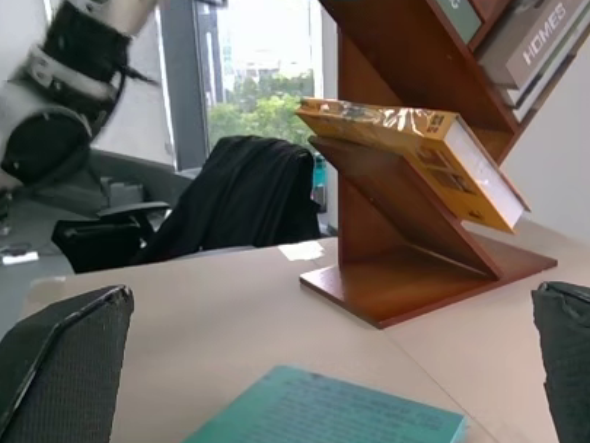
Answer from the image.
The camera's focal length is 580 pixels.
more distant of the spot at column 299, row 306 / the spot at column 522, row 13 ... the spot at column 299, row 306
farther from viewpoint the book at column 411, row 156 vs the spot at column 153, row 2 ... the book at column 411, row 156
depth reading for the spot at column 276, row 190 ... 1180 millimetres
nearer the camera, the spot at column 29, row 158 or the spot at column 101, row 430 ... the spot at column 101, row 430
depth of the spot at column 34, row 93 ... 426 millimetres
